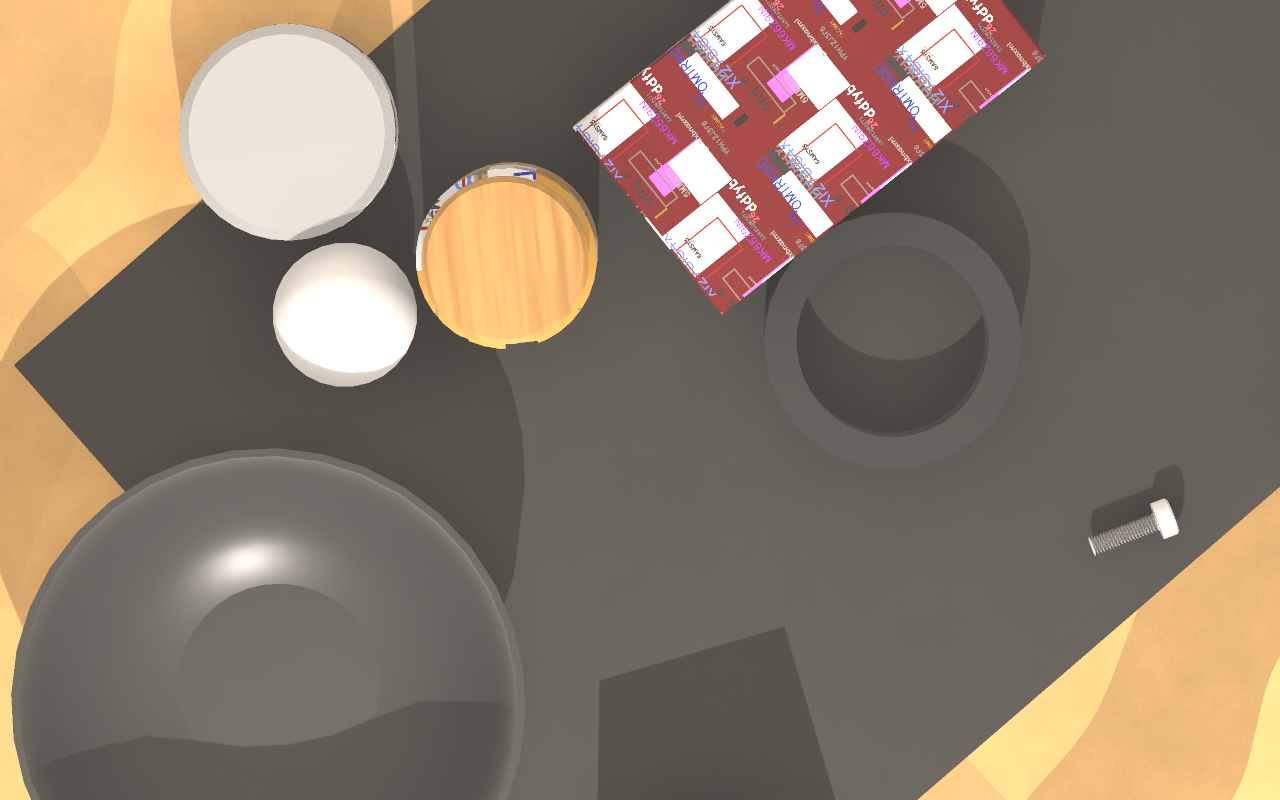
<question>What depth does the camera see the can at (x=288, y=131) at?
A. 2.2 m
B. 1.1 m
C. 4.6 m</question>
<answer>A</answer>
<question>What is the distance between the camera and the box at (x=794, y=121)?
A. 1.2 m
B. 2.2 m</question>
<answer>B</answer>
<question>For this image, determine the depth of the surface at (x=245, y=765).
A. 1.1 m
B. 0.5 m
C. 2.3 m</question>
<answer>C</answer>
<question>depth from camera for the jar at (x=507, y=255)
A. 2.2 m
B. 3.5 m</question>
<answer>A</answer>
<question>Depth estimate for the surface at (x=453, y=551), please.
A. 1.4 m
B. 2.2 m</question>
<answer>B</answer>
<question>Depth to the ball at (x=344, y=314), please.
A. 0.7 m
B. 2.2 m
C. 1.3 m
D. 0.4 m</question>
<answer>B</answer>
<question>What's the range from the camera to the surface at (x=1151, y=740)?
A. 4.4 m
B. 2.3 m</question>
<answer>B</answer>
